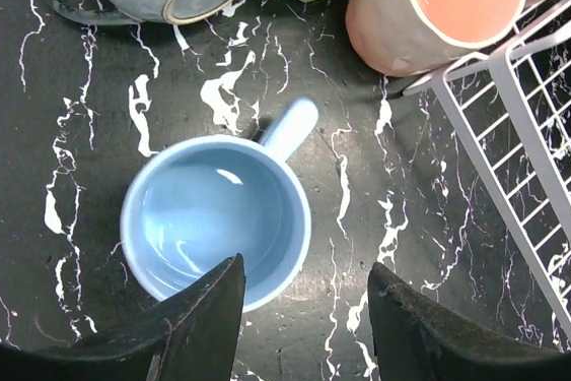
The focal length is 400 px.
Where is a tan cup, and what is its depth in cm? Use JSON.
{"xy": [412, 21], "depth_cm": 22.3}
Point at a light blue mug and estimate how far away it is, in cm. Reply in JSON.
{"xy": [216, 197], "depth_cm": 22.8}
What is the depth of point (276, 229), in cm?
22.3
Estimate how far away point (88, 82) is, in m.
0.246
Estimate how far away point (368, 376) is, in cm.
32.9
